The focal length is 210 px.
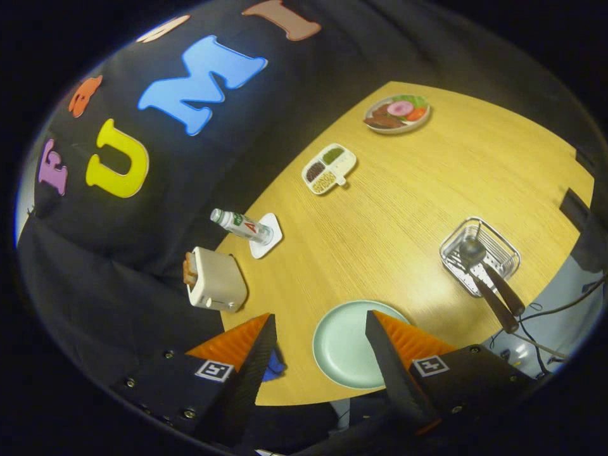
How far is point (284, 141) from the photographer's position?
67.3 cm

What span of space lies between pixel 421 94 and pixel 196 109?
2.481 feet

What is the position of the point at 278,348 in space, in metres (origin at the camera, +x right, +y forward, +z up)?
(-0.070, 0.423, -0.334)

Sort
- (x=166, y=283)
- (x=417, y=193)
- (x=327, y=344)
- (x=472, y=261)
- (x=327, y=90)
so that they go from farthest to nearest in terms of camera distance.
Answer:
(x=166, y=283) > (x=327, y=90) > (x=417, y=193) > (x=327, y=344) > (x=472, y=261)

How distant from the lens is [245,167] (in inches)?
27.15

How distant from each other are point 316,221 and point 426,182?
0.289 meters

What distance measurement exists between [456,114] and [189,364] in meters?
0.720

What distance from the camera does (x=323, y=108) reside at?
629 mm

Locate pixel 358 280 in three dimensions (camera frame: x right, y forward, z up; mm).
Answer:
(104, 380, -117)

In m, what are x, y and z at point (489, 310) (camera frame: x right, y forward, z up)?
(0.276, 0.193, -0.140)

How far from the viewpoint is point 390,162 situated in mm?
462

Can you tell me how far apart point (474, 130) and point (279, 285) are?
0.692m

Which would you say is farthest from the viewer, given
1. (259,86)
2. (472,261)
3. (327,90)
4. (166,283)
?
(166,283)

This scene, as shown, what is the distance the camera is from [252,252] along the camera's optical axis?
632mm

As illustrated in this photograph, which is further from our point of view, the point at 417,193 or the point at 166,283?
the point at 166,283

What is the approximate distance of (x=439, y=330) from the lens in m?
0.233

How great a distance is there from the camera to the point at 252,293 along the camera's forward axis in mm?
573

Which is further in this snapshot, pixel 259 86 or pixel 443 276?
pixel 259 86

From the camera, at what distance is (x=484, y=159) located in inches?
11.57

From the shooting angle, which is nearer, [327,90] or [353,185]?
[353,185]

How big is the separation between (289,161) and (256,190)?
6.90 inches

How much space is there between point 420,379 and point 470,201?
0.381m

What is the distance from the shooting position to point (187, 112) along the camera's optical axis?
484mm
